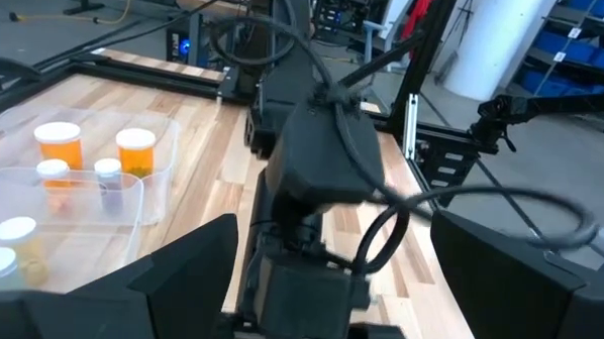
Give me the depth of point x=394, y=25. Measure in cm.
301.5cm

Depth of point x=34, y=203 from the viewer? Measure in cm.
36.2cm

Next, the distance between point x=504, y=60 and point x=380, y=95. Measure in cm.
206.4cm

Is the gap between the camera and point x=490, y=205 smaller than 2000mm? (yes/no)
no

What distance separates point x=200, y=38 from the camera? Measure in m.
2.023m

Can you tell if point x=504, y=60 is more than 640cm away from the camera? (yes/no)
no

